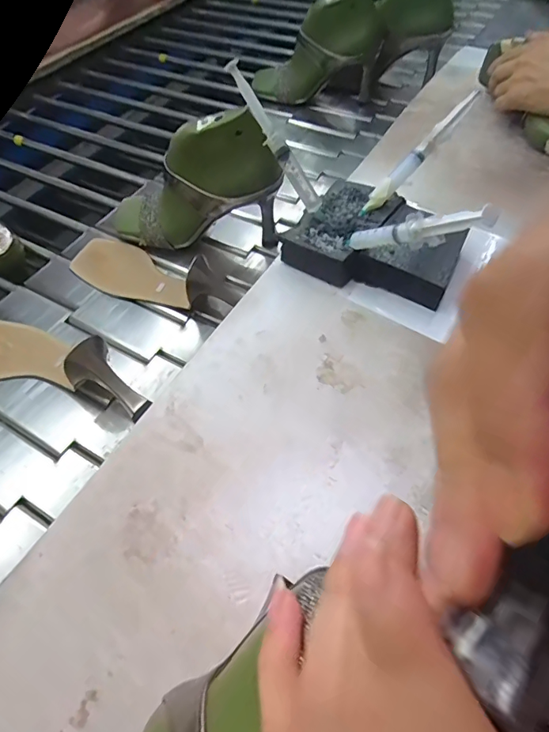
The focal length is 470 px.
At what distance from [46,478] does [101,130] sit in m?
0.688

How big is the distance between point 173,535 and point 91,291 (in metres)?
0.349

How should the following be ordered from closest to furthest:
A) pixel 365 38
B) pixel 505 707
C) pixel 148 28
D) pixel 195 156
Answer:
1. pixel 505 707
2. pixel 195 156
3. pixel 365 38
4. pixel 148 28

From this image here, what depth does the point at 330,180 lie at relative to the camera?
0.696 m

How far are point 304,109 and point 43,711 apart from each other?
88.8 centimetres

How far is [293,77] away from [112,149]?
13.07 inches

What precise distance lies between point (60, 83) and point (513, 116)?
2.804ft

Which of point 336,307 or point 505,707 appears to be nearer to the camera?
point 505,707

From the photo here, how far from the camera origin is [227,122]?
48.9cm

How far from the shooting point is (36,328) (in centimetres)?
53.7

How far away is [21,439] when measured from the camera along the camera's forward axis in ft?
1.491

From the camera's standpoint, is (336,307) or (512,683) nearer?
(512,683)

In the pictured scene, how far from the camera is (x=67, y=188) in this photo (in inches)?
28.30

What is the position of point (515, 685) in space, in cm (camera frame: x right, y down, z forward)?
(4.9, 6.5, 9.7)

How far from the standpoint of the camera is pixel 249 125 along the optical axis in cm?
48.7

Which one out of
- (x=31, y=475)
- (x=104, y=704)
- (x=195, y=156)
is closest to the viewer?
(x=104, y=704)

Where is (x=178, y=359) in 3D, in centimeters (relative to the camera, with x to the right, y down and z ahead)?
(-10.2, -0.7, 50.5)

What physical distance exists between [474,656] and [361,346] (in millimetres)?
342

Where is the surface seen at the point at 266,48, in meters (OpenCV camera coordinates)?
(-0.016, -0.692, 1.034)

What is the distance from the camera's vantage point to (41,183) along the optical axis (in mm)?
747

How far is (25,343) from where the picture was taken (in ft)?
1.705

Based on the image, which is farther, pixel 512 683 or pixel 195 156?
pixel 195 156

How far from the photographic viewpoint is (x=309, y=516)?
1.121 ft
